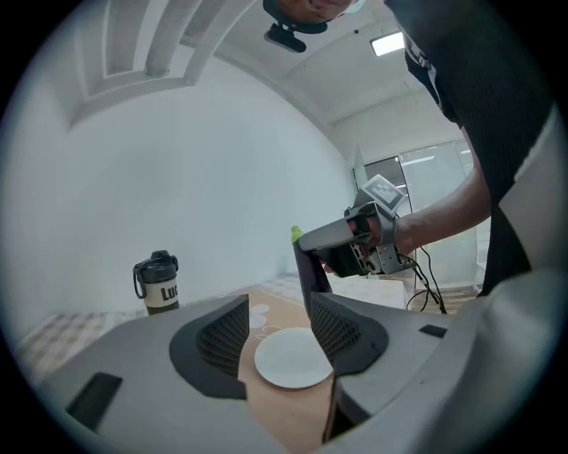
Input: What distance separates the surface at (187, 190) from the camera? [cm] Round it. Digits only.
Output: 47
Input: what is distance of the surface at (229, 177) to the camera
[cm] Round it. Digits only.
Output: 61
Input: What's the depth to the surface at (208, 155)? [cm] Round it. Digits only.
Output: 53
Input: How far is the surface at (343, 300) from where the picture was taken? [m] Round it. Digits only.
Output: 0.08
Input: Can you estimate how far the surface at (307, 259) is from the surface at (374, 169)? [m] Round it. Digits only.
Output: 3.06
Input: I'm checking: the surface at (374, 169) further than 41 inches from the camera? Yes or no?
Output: Yes.
